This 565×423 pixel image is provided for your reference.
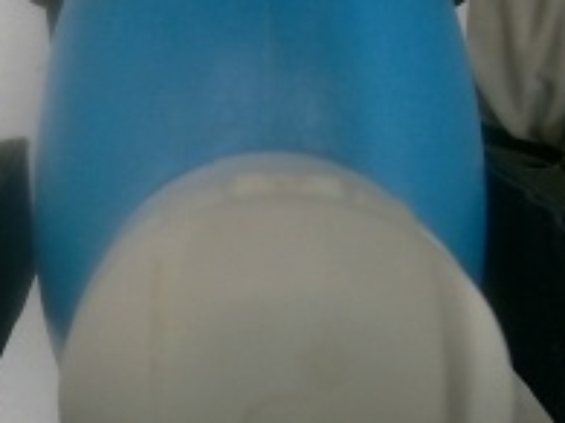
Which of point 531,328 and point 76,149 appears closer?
point 76,149

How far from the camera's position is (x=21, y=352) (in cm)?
30.4

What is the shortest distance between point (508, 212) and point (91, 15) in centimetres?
6.8

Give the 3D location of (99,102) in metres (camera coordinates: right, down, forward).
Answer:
(-0.020, -0.012, 0.067)

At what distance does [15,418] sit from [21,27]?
0.195 meters

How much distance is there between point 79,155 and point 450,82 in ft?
0.144

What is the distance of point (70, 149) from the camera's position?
71 mm

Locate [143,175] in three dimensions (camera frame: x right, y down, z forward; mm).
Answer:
(-15, -4, 67)

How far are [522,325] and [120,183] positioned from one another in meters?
0.065

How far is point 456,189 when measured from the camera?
69mm

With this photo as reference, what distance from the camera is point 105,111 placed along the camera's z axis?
0.067m

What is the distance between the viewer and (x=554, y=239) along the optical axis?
0.303 ft

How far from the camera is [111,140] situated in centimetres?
6.8

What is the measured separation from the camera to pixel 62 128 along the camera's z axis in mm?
72

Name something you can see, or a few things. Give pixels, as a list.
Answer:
- white cap [282,346]

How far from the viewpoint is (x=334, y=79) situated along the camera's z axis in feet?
0.210
